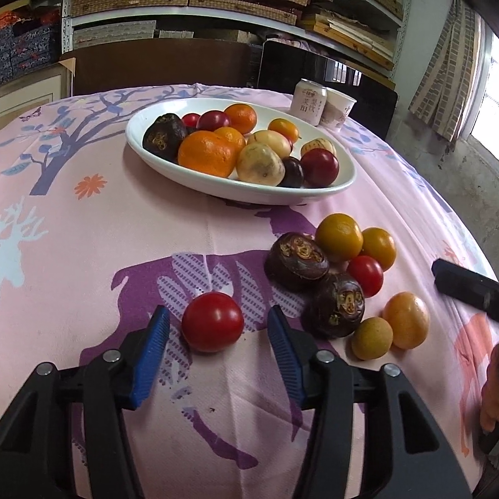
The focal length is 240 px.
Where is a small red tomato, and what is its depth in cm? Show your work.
Pixel: (213, 321)
Edges: (184, 338), (238, 306)
Apparent span = √((238 − 184)² + (338 − 306)²) = 63 px
Actual span ≈ 3.0 cm
Depth = focal length × actual span ÷ apparent span = 240 × 3.0 ÷ 63 = 11.4 cm
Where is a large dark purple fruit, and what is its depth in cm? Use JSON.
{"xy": [335, 311], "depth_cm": 11.6}
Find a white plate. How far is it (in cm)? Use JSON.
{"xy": [222, 187], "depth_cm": 15.7}
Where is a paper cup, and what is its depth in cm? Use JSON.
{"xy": [339, 104], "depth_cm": 35.4}
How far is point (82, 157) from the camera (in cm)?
22.0
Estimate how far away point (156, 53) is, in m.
0.75
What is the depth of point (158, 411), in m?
0.09
